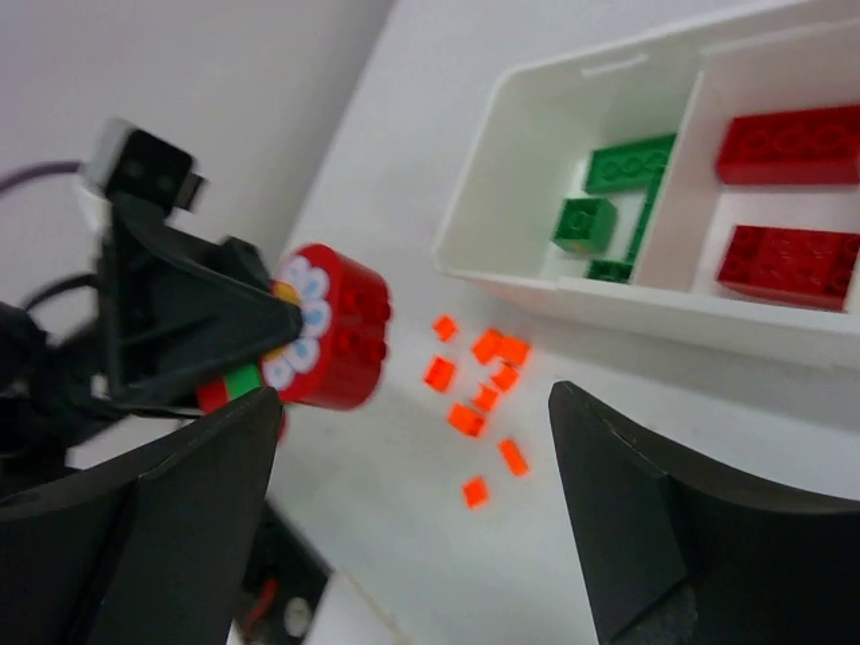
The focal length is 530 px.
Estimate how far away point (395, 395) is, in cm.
45.1
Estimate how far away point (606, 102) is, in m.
0.323
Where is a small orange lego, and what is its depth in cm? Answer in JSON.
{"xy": [476, 493], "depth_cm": 35.9}
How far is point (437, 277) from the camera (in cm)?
46.2
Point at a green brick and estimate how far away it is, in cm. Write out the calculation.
Pixel: (586, 222)
Edge pixels: (578, 253), (592, 197)
Span in the image = sqrt((592 - 578)^2 + (253 - 197)^2) = 58 px
Physical span ≈ 3.7 cm
Depth = focal length * physical span / span in the image = 530 * 3.7 / 58 = 33.8 cm
